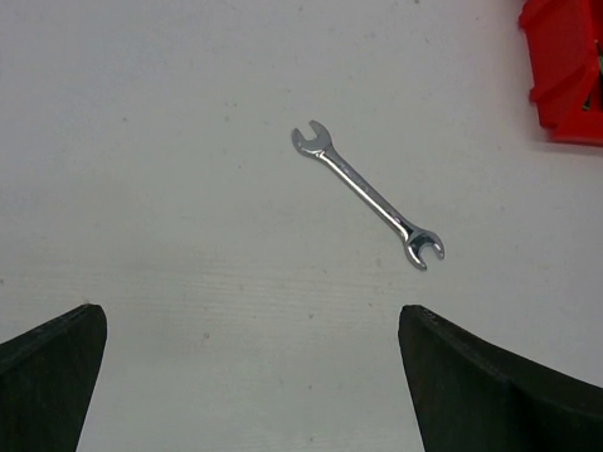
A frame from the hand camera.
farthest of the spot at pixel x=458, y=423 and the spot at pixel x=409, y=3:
the spot at pixel x=409, y=3
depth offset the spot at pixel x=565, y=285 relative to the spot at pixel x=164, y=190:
8.2 centimetres
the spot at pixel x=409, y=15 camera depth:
51.7 centimetres
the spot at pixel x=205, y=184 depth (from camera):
40.3 centimetres
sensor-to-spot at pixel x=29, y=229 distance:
35.4 centimetres
